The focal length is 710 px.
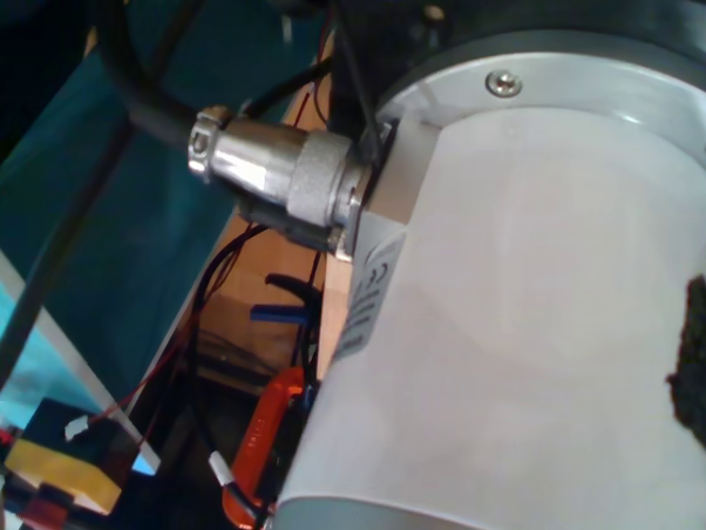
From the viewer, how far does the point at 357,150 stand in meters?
0.182

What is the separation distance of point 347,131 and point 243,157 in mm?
36

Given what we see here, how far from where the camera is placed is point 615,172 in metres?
0.158

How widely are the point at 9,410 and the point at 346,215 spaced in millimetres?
580

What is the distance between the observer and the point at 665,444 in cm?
13.5

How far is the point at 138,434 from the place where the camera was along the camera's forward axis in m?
0.596

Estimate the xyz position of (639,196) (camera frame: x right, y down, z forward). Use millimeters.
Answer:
(62, -15, 157)

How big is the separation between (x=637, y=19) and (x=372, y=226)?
0.237 ft

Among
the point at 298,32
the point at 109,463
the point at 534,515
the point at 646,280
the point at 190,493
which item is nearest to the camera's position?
the point at 534,515

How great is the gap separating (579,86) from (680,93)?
2.0cm

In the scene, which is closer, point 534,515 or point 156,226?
point 534,515

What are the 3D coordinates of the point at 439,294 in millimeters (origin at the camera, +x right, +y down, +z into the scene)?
(18, 6, 149)

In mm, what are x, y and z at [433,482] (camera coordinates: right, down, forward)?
(14, 38, 125)

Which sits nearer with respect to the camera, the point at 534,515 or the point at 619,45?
the point at 534,515

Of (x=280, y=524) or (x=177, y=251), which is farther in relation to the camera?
(x=177, y=251)

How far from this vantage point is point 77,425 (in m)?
0.534

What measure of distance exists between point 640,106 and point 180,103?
11.5cm

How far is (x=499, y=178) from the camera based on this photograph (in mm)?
162

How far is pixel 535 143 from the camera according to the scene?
16.4 cm

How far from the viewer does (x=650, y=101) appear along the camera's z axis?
158 mm

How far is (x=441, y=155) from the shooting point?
17.6cm

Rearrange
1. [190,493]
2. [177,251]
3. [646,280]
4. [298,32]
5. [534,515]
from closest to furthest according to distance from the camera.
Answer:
[534,515] < [646,280] < [177,251] < [298,32] < [190,493]

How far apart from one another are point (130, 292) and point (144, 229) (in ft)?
0.282
